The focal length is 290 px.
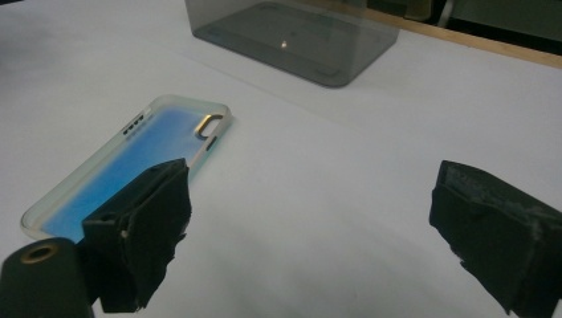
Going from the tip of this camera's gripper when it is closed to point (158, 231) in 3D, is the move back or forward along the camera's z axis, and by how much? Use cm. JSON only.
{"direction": "back", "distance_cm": 4.0}

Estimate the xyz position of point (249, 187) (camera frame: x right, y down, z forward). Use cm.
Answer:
(-2.1, 2.0, 20.0)

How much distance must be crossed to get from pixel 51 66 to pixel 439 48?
454mm

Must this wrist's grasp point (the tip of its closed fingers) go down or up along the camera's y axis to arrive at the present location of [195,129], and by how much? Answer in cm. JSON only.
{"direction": "up", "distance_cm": 3.1}

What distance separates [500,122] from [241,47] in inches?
10.50

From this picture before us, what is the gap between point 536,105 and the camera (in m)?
0.27

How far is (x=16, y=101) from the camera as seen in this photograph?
27.1 cm

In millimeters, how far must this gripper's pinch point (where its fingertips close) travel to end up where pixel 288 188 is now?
89

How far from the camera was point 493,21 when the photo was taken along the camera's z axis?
140.3 centimetres

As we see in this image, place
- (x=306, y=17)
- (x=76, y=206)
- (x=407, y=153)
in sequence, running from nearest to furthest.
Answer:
(x=76, y=206), (x=407, y=153), (x=306, y=17)

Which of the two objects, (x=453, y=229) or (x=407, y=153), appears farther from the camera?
(x=407, y=153)

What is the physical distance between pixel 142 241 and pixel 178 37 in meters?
0.37

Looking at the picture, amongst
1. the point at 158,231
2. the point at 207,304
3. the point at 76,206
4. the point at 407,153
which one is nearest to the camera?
the point at 158,231

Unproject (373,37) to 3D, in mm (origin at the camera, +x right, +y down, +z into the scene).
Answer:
(93, -121, 288)

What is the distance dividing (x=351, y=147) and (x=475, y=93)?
0.16 m

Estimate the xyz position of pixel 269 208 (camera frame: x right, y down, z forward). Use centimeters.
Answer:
(-0.7, 3.3, 18.8)

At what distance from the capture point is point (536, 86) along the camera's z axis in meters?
0.29

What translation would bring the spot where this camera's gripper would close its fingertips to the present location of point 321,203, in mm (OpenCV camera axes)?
(18, 23, 79)

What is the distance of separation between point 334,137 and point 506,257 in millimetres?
179

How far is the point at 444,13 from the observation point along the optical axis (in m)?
1.48

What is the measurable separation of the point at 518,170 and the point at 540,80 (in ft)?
0.53

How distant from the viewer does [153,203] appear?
70 mm

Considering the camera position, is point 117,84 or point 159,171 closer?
point 159,171

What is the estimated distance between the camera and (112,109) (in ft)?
0.86

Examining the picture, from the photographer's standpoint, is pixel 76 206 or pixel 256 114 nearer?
pixel 76 206

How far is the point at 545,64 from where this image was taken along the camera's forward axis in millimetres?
369

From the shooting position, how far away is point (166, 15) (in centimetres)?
42.8
